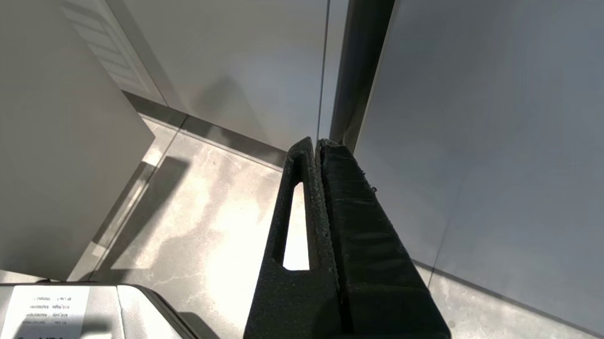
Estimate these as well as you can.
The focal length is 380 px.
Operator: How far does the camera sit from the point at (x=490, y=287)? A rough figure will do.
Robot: approx. 67 centimetres
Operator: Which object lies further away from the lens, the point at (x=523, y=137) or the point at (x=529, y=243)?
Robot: the point at (x=529, y=243)
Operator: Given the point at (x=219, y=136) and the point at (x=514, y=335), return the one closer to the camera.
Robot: the point at (x=514, y=335)
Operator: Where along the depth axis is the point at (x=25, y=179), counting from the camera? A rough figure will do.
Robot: approx. 48 centimetres
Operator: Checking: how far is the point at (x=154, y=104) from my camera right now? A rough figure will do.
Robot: approx. 87 centimetres
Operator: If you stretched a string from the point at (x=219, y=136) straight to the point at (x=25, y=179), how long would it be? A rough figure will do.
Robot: approx. 41 centimetres
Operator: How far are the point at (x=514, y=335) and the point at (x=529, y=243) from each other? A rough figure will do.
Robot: approx. 35 centimetres
